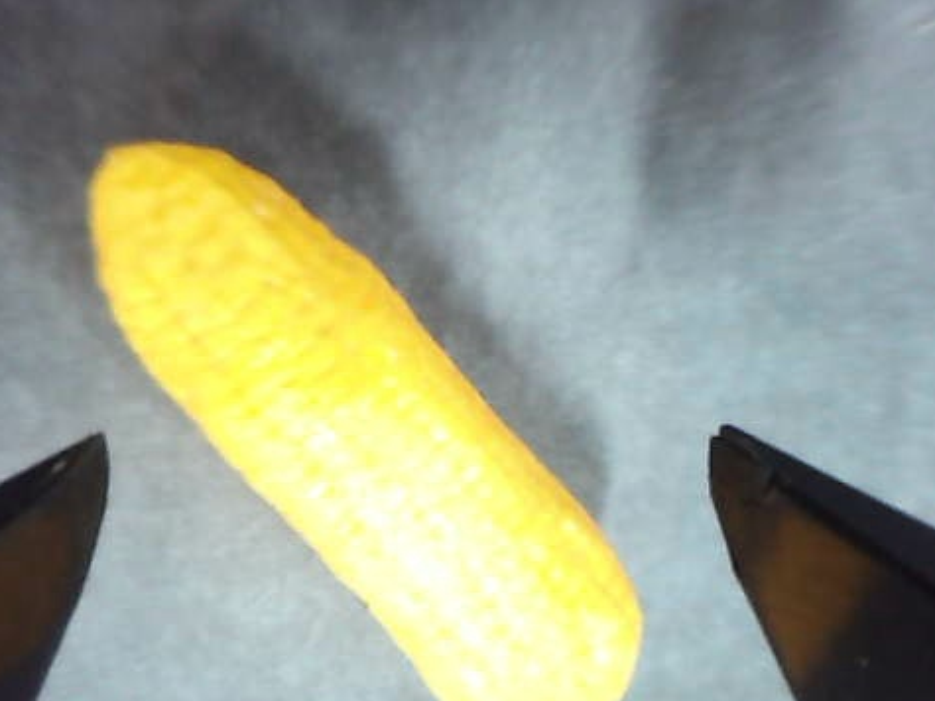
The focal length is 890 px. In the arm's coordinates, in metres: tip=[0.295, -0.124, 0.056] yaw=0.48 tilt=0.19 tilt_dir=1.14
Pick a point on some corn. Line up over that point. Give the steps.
Corn: pixel (361, 436)
Going straight down, the gripper lands at: (403, 433)
Offset right in the picture ~ -0.007 m
Offset up in the picture ~ 0.000 m
Picture right, in the arm's axes = (cos(yaw), sin(yaw)) = (cos(0.48), sin(0.48)) = (0.887, 0.462)
Picture up, in the arm's axes = (-sin(yaw), cos(yaw)) = (-0.462, 0.887)
Move = offset right * picture right + offset up * picture up = -0.007 * (0.887, 0.462) + 0.000 * (-0.462, 0.887) = (-0.006, -0.003) m
New position = tip + move = (0.295, -0.124) + (-0.006, -0.003) = (0.289, -0.127) m
Distance to move = sqrt((-0.006)**2 + (-0.003)**2) = 0.007 m
Lined up before moving (within 0.02 m)? 0.007 < 0.02, so yes
